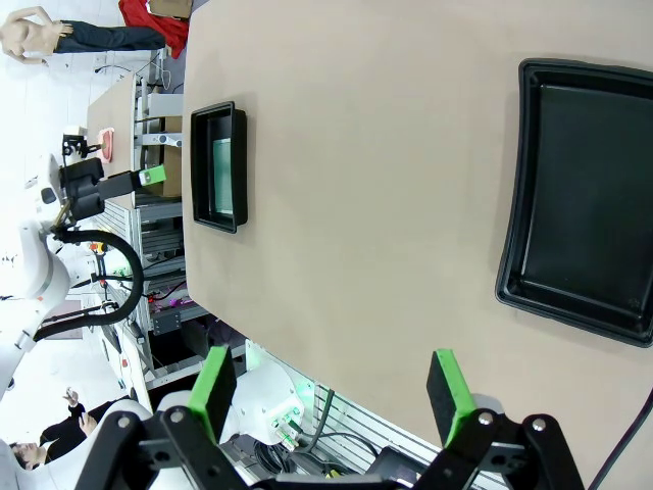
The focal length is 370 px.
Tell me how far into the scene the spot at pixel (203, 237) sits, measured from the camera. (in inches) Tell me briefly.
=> From the lens, the spot at pixel (203, 237) is about 25.3 inches away.
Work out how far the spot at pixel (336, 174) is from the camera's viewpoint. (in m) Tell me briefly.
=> From the lens, the spot at pixel (336, 174) is about 0.402 meters away.
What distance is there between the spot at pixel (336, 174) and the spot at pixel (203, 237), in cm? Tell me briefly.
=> From the spot at pixel (336, 174) to the spot at pixel (203, 237) it is 34.1 centimeters.
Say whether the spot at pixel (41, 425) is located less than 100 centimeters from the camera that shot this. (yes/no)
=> No
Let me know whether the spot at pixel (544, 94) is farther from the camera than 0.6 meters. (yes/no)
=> No
